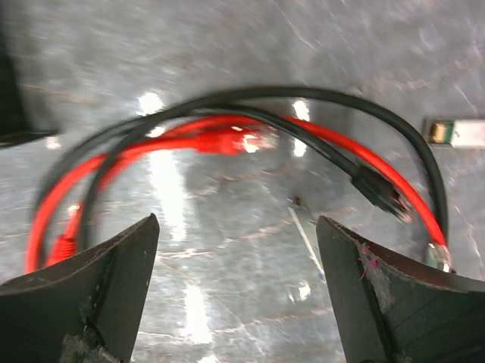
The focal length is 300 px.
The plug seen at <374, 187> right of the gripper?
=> yep
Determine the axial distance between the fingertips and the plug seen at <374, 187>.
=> approximately 1.8 centimetres
